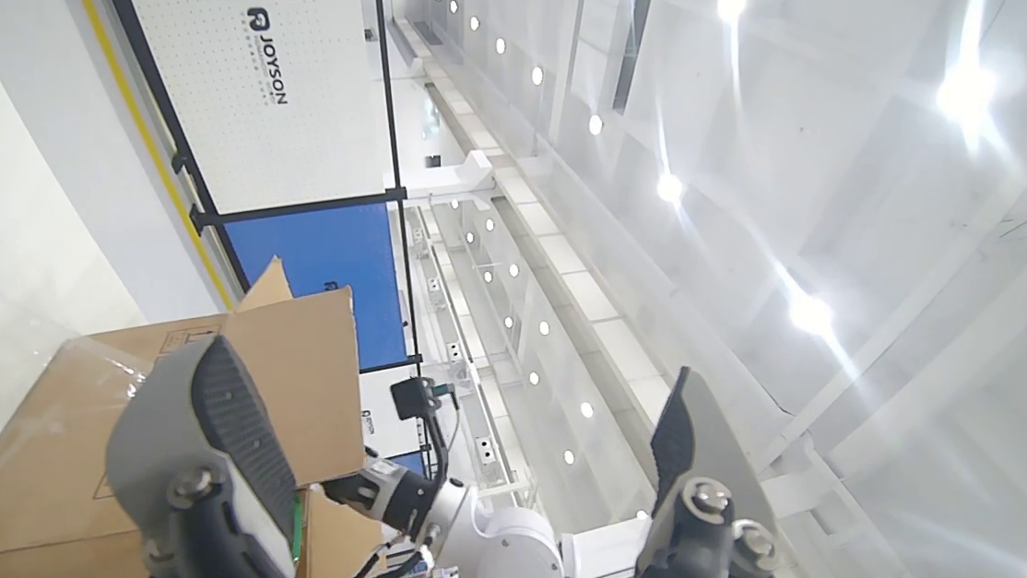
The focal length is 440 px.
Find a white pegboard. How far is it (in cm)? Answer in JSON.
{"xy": [228, 46], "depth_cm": 190.5}
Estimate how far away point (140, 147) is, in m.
1.908
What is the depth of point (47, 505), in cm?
27.0
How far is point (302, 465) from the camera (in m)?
0.292
